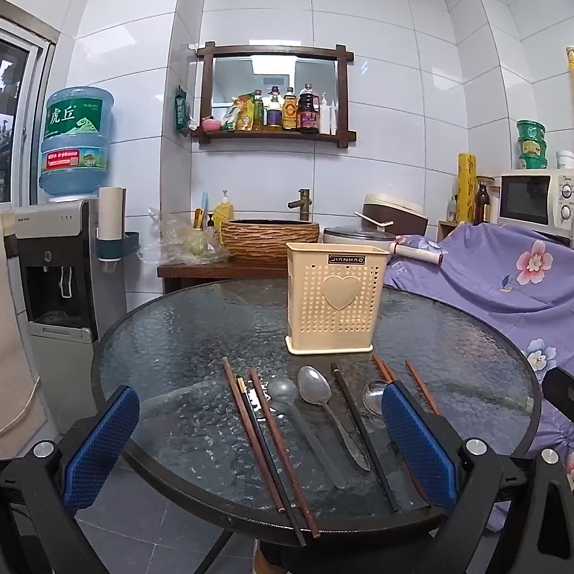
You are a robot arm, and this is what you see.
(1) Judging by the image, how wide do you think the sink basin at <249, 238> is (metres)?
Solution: around 0.144 m
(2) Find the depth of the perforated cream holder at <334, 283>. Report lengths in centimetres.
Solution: around 41.1 cm
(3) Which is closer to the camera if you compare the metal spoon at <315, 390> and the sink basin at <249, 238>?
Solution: the metal spoon
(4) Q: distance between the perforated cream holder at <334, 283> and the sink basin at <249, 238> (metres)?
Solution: around 0.677 m
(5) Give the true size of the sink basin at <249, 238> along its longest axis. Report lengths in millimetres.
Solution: around 360 mm
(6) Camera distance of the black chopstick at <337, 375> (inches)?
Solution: around 14.9 in
